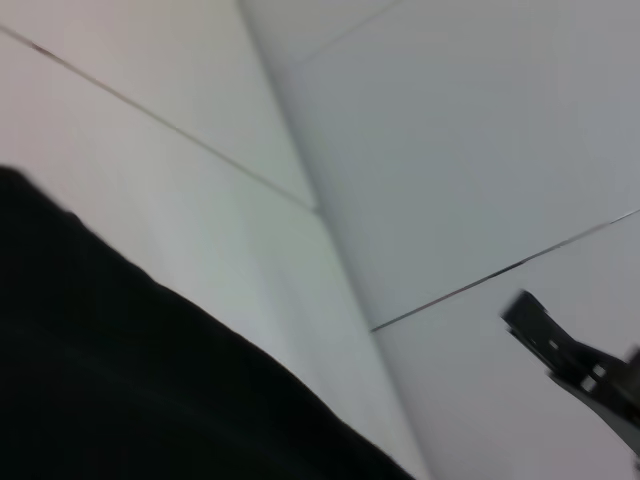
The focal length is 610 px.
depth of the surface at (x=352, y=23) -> 31 in.
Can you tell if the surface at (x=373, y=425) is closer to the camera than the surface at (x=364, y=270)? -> Yes.
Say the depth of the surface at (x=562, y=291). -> 26 in.
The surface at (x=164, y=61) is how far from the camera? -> 21 in.
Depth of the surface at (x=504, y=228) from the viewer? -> 27 in.
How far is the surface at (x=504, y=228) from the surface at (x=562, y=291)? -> 4 in.
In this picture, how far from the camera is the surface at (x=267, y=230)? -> 23 in.
